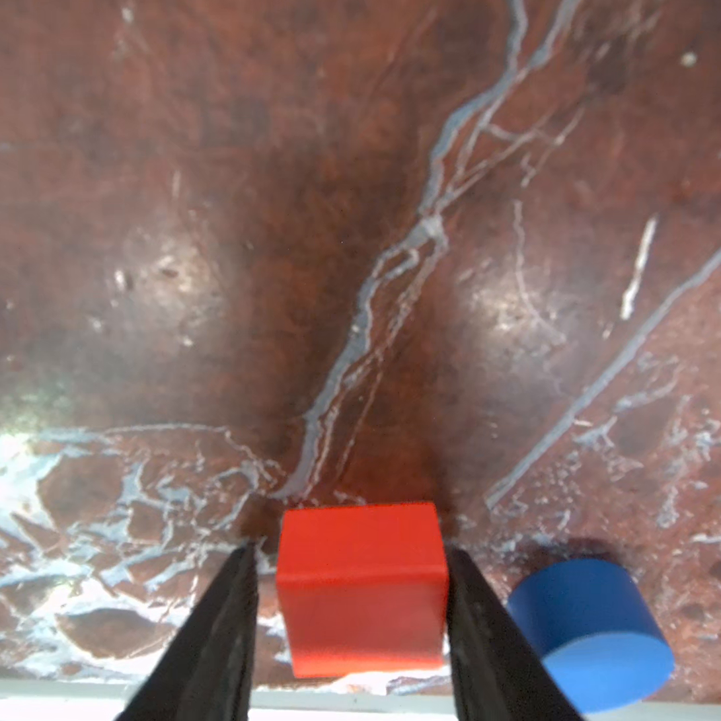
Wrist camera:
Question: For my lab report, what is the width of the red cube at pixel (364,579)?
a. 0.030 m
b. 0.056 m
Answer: a

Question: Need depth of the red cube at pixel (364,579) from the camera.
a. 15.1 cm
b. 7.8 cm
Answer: b

